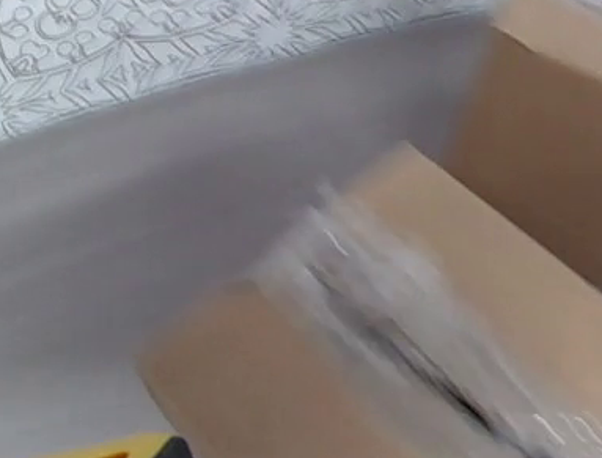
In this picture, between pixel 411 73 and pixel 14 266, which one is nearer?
pixel 14 266

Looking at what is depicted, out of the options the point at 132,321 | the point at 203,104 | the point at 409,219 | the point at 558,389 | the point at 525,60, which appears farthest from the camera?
the point at 203,104

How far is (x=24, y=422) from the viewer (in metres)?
0.342

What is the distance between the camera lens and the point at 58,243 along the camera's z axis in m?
0.408

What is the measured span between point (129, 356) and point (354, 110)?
243 mm

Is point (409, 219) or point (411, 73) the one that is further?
point (411, 73)

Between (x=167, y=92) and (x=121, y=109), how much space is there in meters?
0.038

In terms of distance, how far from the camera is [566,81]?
29.8cm

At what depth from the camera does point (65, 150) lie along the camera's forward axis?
44.8 centimetres

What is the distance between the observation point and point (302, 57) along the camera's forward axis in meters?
0.512

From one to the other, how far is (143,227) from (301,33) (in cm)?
21.9

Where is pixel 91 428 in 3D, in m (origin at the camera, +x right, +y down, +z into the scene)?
(-0.122, 0.113, 0.345)

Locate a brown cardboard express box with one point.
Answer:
(423,439)

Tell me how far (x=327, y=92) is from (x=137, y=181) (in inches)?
6.29

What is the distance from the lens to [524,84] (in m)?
0.313

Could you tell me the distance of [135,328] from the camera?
380mm

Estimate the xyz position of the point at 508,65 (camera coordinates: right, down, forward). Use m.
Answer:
(0.101, -0.080, 0.308)

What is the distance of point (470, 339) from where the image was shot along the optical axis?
21.3 centimetres
